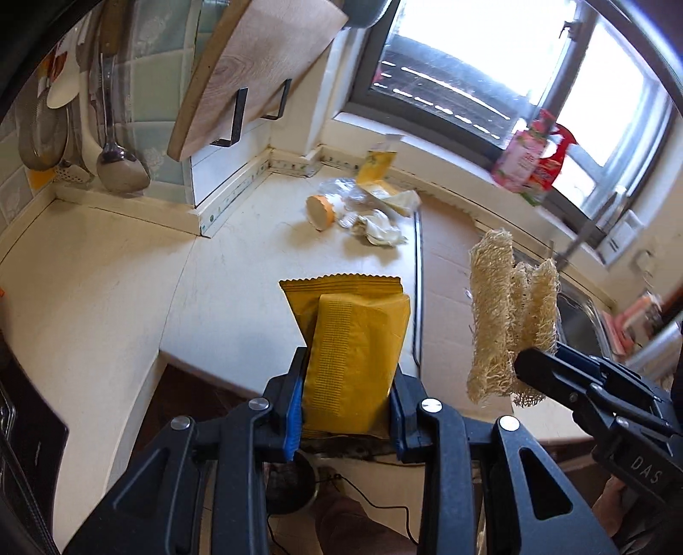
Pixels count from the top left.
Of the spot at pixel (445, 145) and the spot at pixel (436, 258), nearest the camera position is the spot at pixel (436, 258).
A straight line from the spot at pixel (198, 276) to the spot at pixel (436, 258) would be 38.8 centimeters long.
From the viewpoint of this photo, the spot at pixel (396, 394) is 8.7 centimeters away.
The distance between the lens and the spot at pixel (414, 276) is 41.8 centimeters.
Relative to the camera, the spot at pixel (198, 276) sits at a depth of 31.7 centimeters.
